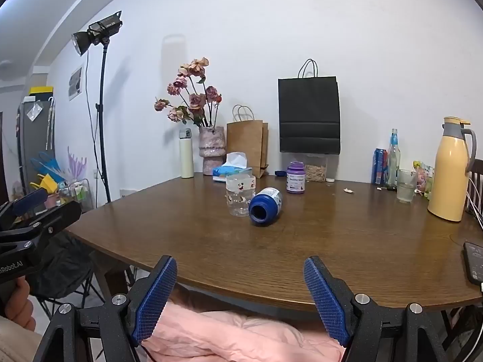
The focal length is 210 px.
Question: Is the blue cup slimmer than 40 mm?
Options: Yes | No
Answer: No

Question: From the purple jar @ (x=296, y=177), in which camera directions and by how much does the blue cup @ (x=264, y=211) lie? Left/right, up/down, forward/back please.
Options: 127 mm right, 98 mm up, 208 mm back | 127 mm left, 98 mm up, 208 mm back | 127 mm left, 98 mm down, 208 mm back | 127 mm right, 98 mm down, 208 mm back
Answer: 127 mm left, 98 mm down, 208 mm back

